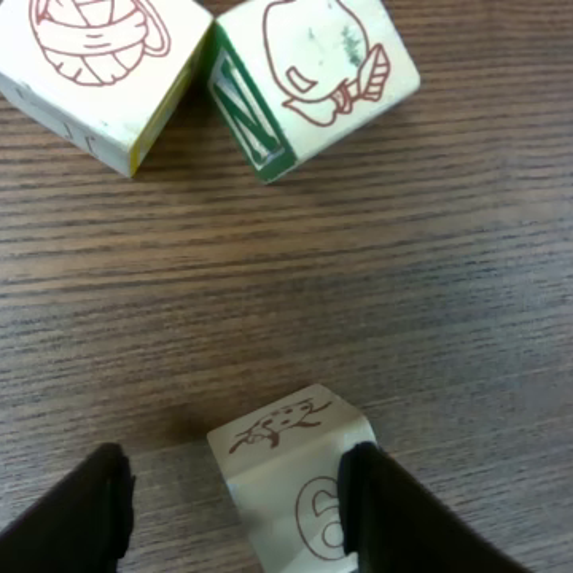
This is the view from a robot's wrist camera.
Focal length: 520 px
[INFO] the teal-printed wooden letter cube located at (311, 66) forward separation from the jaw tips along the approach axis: 1.3 inches
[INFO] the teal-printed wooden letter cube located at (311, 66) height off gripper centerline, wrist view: up: 2.6 inches
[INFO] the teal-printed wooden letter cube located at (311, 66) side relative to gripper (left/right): right
